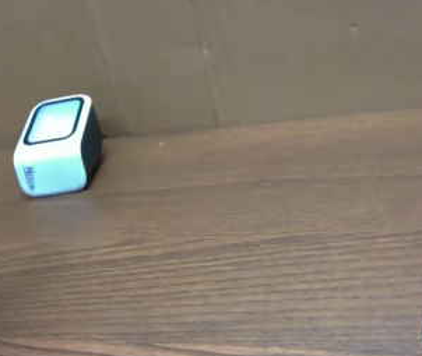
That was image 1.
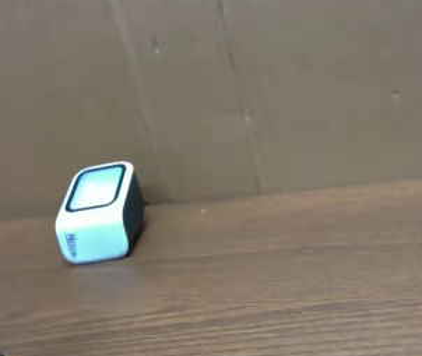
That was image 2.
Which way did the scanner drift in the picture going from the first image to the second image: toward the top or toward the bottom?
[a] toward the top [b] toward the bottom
b
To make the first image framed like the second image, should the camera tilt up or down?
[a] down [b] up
b
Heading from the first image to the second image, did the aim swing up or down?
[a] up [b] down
a
